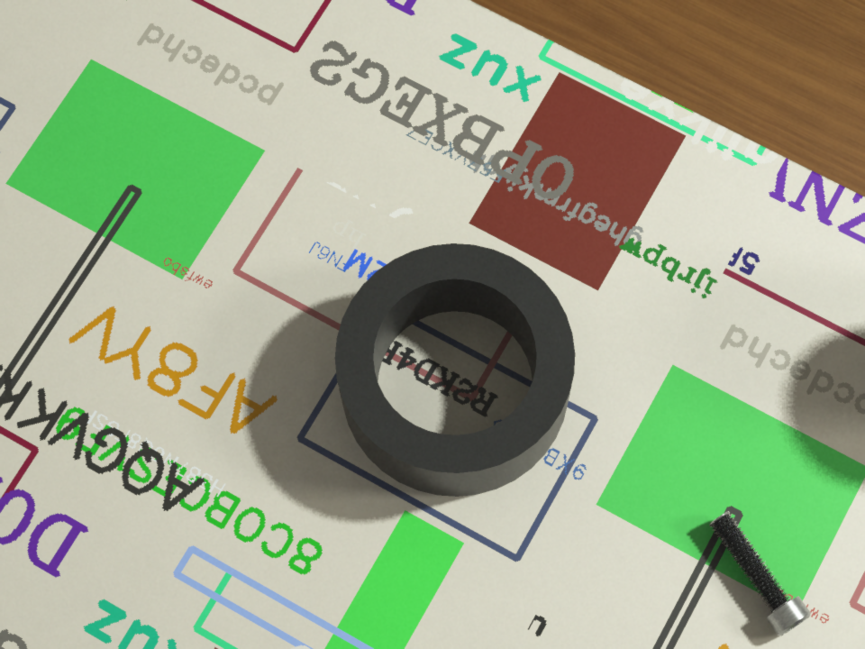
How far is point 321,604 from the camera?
2.819 feet

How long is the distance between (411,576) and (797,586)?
18.3 cm

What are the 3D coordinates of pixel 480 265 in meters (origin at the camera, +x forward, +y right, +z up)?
(0.860, 0.023, 0.028)

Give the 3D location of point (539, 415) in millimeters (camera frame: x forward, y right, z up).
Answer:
(837, 49, -42)

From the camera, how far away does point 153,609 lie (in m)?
0.86

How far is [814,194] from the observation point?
0.92 meters

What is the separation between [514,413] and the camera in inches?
32.97

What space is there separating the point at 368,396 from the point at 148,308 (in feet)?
0.45

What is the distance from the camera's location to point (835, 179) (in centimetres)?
184.7

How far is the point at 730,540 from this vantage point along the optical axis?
33.53 inches

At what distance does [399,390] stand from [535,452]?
0.262 ft

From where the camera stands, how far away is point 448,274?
859mm

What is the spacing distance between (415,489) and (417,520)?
15mm

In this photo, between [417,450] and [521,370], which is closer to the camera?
[417,450]

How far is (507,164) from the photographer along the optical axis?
928 millimetres

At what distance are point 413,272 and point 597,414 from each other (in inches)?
4.56

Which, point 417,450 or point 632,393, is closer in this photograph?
point 417,450

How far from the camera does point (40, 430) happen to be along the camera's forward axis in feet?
2.91

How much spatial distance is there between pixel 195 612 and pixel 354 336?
0.495ft

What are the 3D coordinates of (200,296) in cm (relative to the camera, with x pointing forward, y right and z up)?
(90.8, -11.6, 1.4)
